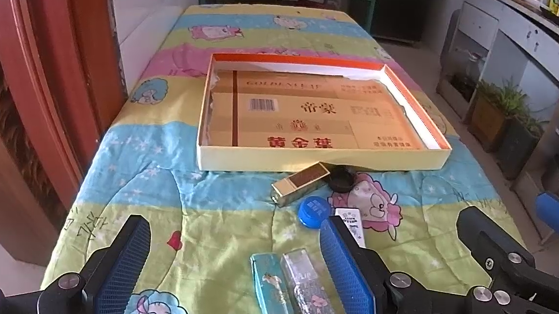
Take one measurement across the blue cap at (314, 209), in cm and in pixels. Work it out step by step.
True span ~ 3.2 cm
Edge pixels: (301, 224), (324, 198)
Span in the image = sqrt((324 - 301)**2 + (224 - 198)**2) = 35 px
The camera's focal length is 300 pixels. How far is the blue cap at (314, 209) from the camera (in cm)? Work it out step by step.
Distance from the camera = focal length * true span / span in the image = 300 * 3.2 / 35 = 27.4 cm
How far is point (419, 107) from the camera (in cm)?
36.7
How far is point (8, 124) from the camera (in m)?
0.373
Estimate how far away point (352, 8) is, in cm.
225.4
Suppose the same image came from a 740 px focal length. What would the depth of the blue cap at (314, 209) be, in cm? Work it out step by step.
Distance from the camera = focal length * true span / span in the image = 740 * 3.2 / 35 = 67.7 cm
